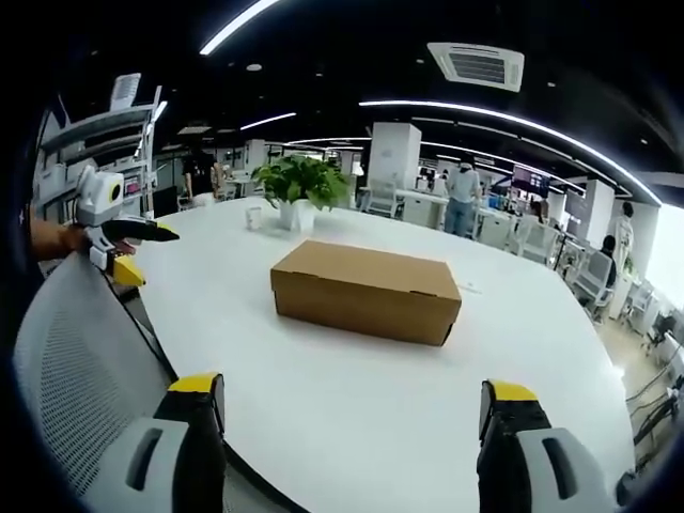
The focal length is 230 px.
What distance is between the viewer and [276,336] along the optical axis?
0.33 m

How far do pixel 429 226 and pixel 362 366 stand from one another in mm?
3288

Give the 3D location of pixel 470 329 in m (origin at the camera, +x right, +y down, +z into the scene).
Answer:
(0.225, 0.103, 0.381)

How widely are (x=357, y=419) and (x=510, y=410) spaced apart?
0.20 metres

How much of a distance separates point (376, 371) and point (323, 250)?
0.24 meters

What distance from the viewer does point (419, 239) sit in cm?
89.4

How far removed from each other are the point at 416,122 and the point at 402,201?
311.3 centimetres

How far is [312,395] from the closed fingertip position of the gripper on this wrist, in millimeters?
157

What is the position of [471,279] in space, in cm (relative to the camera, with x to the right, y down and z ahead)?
(34.4, 1.0, 58.8)

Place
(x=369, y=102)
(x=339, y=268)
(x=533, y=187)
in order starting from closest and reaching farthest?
1. (x=339, y=268)
2. (x=533, y=187)
3. (x=369, y=102)

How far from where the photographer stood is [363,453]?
0.18m

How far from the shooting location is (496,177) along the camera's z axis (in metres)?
4.95

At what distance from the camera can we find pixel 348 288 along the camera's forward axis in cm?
32.8

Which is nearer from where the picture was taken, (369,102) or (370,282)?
(370,282)

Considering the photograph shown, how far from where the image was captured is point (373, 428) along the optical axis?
0.685 ft

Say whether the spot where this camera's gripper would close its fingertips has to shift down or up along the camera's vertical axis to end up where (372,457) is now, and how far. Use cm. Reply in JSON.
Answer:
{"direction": "down", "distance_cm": 13.0}

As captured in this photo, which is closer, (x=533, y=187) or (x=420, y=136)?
(x=533, y=187)

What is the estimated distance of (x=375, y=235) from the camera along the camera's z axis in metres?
0.89

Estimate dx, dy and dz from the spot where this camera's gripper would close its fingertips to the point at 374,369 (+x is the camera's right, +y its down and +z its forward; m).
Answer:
(0.019, 0.073, 0.164)

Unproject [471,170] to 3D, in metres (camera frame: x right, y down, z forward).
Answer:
(1.482, -1.313, 2.305)

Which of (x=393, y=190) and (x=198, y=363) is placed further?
(x=393, y=190)

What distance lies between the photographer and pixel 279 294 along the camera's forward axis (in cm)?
36.2

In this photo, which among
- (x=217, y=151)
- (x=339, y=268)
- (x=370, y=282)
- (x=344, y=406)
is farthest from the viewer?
(x=217, y=151)

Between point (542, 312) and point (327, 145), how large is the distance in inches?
250.75

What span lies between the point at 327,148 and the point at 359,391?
21.107 feet

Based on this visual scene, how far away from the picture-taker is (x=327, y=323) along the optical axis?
1.206 feet

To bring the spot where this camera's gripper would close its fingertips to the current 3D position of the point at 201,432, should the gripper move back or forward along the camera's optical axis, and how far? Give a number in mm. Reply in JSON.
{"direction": "back", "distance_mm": 72}
